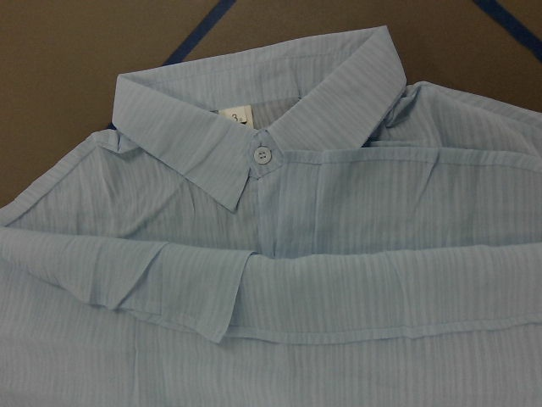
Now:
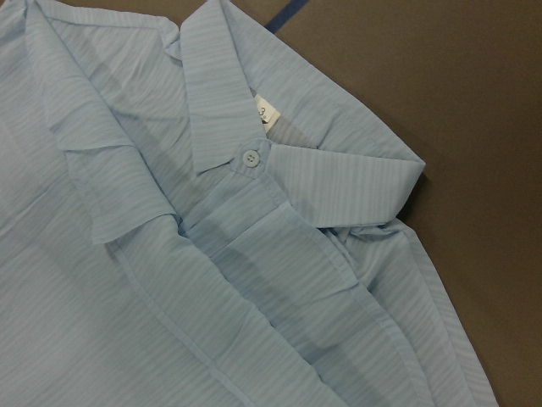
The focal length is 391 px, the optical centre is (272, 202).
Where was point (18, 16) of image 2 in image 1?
out of view
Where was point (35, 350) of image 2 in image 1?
out of view
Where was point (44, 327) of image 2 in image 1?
out of view
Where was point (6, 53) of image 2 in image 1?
out of view
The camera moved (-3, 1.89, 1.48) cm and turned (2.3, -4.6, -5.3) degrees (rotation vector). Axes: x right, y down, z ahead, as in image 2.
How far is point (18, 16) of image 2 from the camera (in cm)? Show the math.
In image 1: out of view, so can't triangulate
Depth ≈ 36.3 cm
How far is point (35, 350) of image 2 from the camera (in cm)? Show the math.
In image 1: out of view, so can't triangulate
Depth ≈ 33.4 cm
